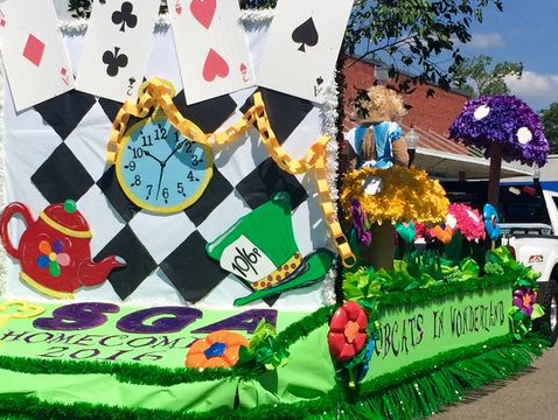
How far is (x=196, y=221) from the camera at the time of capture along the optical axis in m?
6.69

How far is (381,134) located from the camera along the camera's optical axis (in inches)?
295

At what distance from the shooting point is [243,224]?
6529 millimetres

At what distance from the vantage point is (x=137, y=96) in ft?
22.3

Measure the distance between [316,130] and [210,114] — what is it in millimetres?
781

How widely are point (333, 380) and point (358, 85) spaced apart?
2242 centimetres

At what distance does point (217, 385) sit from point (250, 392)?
193 millimetres

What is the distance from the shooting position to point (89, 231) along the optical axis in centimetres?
700

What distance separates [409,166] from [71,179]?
249 cm

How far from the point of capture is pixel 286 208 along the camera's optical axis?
644 centimetres

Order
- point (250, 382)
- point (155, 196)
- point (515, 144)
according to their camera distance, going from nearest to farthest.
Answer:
point (250, 382), point (155, 196), point (515, 144)

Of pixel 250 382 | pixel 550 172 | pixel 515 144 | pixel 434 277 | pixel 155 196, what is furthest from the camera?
pixel 550 172

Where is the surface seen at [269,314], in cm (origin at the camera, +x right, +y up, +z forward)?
(-6, -67, 634)

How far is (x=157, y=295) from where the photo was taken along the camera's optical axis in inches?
268

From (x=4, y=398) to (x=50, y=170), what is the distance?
1.85 m

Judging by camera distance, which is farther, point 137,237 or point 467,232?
point 467,232

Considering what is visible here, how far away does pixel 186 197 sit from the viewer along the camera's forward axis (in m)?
6.70

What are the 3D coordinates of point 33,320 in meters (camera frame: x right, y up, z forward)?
(-1.68, -0.75, 6.74)

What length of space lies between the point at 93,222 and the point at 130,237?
299mm

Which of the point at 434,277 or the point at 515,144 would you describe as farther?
the point at 515,144

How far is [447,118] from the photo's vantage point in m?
46.0

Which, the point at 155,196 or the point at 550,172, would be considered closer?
the point at 155,196

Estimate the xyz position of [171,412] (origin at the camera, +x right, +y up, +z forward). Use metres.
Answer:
(-0.61, -1.14, 5.58)
